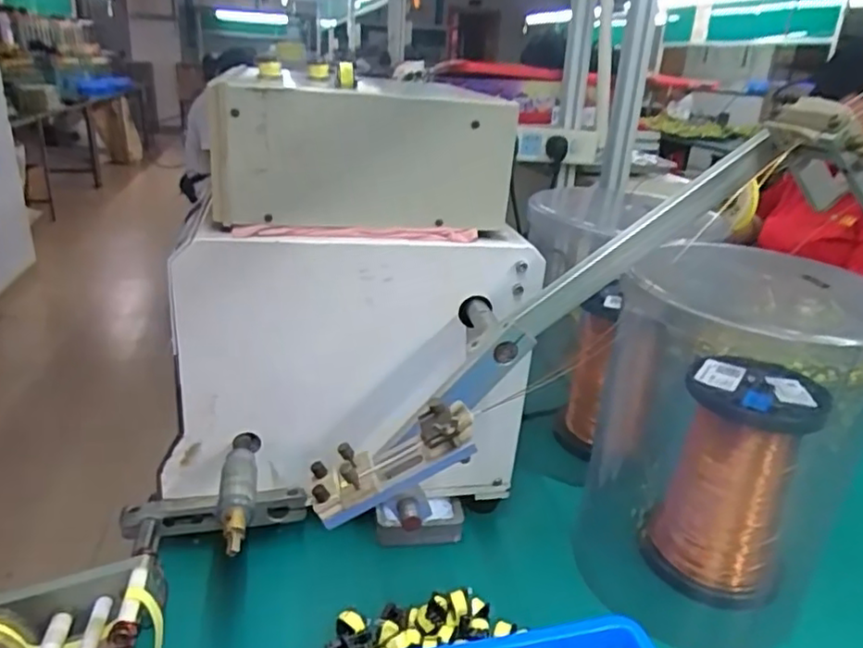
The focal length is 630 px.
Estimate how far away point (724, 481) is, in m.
0.549
